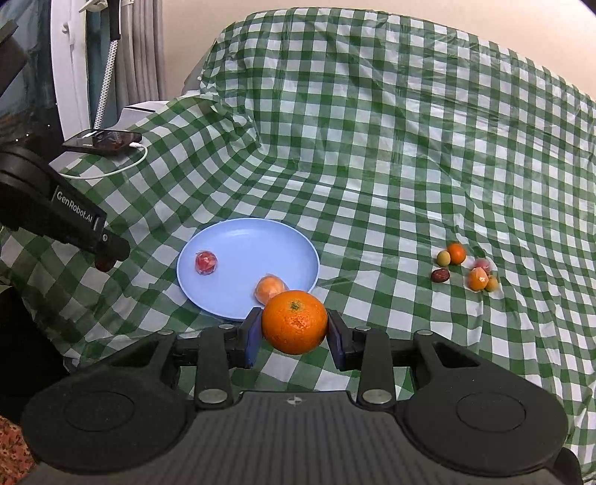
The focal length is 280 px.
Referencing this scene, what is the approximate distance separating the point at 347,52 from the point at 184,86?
20.32 inches

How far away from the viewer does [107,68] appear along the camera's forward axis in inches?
20.73

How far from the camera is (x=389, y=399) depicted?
0.056 m

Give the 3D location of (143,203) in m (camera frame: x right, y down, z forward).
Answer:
(-0.232, -0.072, 0.377)

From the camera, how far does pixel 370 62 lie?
528mm

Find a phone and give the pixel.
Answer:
[102,141]

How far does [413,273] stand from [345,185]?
273 mm

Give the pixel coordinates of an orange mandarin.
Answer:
(294, 322)

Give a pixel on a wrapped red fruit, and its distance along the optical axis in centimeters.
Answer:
(205, 262), 36.7 centimeters

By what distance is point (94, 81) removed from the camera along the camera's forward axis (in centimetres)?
63.8

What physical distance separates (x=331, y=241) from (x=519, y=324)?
1.138 ft

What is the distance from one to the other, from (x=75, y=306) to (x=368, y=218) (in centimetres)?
49.3

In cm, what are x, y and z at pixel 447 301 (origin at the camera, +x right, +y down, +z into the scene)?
(22.5, 7.6, 36.6)

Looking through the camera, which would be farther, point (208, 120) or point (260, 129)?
point (260, 129)

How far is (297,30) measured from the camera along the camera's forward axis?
0.537 m

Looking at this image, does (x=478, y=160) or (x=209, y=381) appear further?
(x=478, y=160)

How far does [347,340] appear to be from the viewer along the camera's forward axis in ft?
0.329

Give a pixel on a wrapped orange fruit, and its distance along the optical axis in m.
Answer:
[269,287], 0.336 m

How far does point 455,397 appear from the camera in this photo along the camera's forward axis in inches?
2.00

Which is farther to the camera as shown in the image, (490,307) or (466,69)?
(466,69)

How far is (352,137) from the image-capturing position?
60.1 cm
